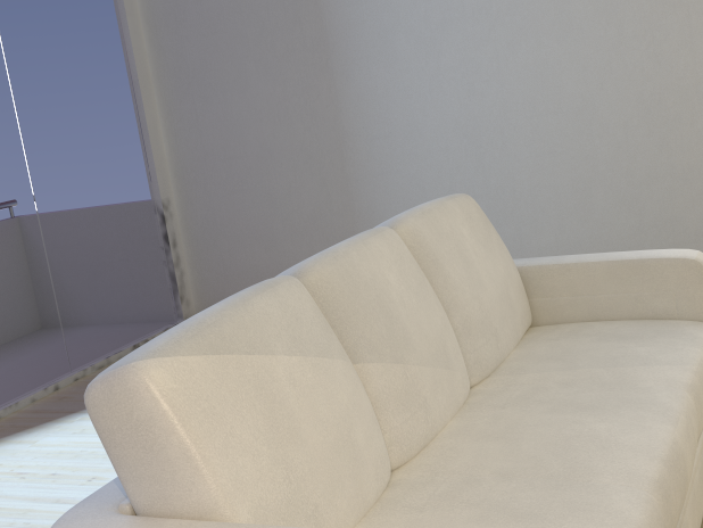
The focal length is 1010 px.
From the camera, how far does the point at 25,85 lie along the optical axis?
496 cm

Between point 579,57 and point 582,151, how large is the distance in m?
0.45

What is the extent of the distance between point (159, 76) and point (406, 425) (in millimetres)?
4030

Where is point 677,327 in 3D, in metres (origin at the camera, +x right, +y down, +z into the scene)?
(0.97, 0.19, 3.06)

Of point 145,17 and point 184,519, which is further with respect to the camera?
point 145,17

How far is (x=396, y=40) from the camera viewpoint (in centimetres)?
523

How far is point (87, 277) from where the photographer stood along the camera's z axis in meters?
5.28

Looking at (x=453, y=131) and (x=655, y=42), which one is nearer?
(x=655, y=42)

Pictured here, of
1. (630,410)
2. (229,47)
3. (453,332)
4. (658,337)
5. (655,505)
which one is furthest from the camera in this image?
(229,47)

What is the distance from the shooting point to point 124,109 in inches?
224

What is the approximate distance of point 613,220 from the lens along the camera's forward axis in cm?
499

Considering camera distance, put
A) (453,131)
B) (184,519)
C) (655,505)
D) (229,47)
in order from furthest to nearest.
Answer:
(229,47)
(453,131)
(655,505)
(184,519)

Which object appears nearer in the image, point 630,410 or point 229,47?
point 630,410

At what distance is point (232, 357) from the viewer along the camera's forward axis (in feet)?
6.07

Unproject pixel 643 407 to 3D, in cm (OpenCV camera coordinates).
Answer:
(69, 34, 242)

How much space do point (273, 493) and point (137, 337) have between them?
4001 mm

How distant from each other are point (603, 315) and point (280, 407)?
1663mm

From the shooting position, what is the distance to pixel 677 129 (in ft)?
15.7

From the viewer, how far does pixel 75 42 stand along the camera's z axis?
5.33 m

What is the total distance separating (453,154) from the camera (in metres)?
5.24

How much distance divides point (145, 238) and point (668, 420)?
3.96 metres

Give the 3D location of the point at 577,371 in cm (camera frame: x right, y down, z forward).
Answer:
(61, 29, 275)

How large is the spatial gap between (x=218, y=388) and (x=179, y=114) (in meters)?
4.29
